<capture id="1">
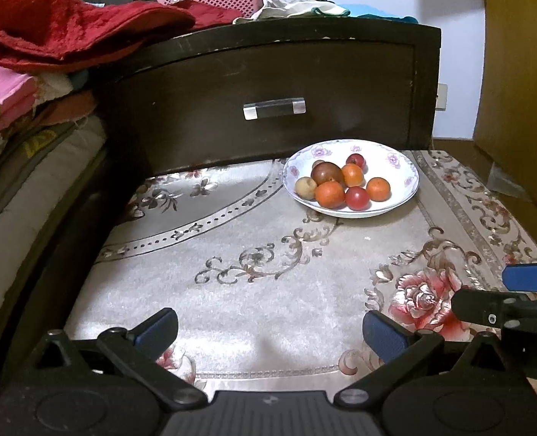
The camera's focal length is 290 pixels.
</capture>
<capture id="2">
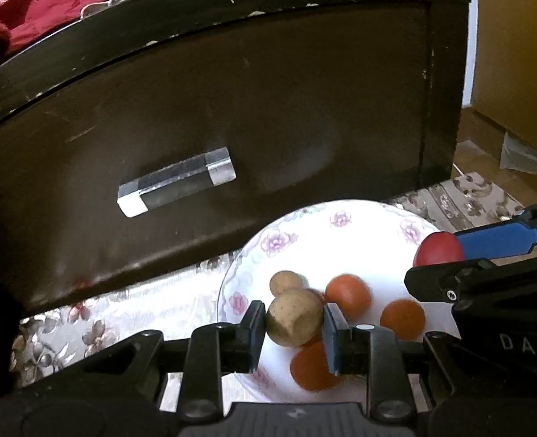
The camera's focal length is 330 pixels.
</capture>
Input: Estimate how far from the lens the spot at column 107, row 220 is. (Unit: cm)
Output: 25.0 centimeters
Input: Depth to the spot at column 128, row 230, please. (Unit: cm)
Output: 26.1 centimeters
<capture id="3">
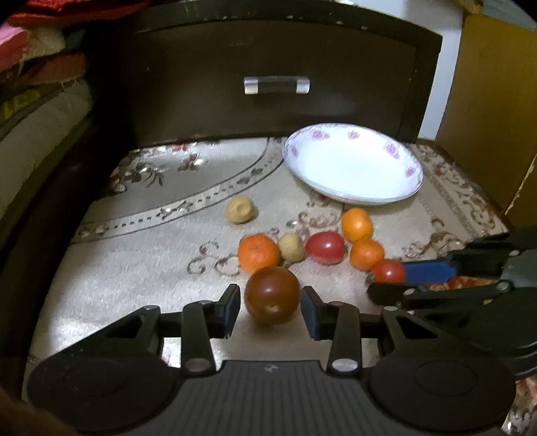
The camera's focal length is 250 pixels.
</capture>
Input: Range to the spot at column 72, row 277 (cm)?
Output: 18.9 centimeters
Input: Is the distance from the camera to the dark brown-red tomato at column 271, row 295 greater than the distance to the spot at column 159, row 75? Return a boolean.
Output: False
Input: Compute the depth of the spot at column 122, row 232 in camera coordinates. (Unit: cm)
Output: 23.6 centimeters
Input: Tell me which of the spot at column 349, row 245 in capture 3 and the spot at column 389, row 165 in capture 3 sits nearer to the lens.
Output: The spot at column 349, row 245 in capture 3
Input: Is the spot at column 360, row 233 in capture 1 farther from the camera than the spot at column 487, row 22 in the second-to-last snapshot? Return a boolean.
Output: False
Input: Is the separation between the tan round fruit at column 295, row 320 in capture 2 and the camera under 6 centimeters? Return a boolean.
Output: False
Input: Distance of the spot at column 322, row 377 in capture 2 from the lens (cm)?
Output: 17.8 centimeters
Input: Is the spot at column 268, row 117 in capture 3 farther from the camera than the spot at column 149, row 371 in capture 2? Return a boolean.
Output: True
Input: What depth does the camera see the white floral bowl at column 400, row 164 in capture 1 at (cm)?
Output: 36.1 centimeters
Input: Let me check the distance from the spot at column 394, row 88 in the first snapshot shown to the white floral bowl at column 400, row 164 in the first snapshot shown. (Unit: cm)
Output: 12.9 centimeters
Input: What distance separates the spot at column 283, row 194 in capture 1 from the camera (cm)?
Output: 38.5 centimeters
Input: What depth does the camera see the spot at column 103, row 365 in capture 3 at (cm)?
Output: 4.8 centimeters
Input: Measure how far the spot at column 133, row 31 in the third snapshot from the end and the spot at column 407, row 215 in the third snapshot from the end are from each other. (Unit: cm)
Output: 43.7 centimeters
